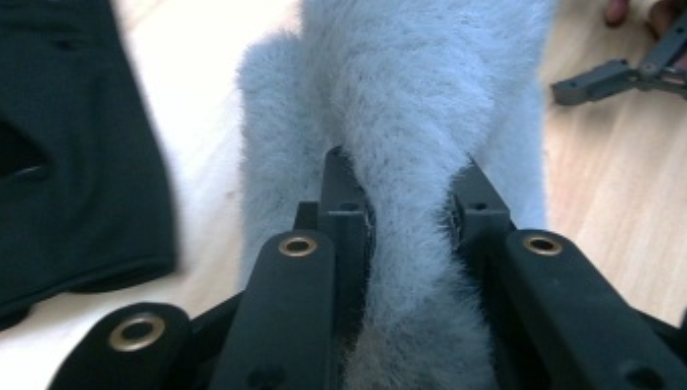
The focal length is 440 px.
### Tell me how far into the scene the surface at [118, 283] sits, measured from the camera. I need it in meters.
approx. 0.177 m

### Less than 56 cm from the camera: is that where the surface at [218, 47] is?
yes

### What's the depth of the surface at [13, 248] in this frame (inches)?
approx. 6.4 in

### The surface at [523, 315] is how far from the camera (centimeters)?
approx. 6.6 cm

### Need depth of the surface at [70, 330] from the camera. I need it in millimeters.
approx. 173 mm

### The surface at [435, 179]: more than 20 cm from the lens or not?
no

